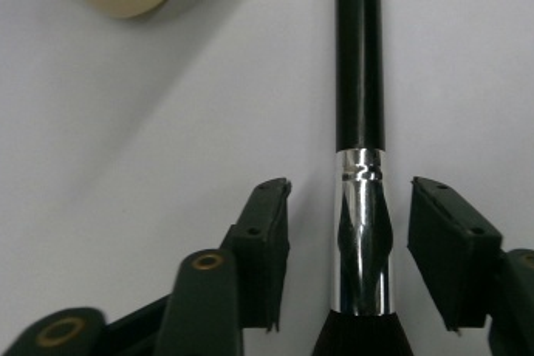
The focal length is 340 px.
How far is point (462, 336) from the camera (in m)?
0.114
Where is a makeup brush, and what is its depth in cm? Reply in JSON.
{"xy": [362, 344], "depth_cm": 8.2}
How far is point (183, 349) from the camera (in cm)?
4.7
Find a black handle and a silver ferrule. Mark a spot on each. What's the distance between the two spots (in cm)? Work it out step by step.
Black handle: pixel (361, 127), depth ≈ 10.5 cm
Silver ferrule: pixel (362, 297), depth ≈ 8.6 cm
Gap in the image plane ≈ 4.7 cm
Depth gap = 10.5 - 8.6 = 1.9 cm
Total distance = sqrt(gap in the image plane^2 + depth gap^2) = sqrt(4.7^2 + 1.9^2) = 5.1 cm
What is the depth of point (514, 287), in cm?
6.1
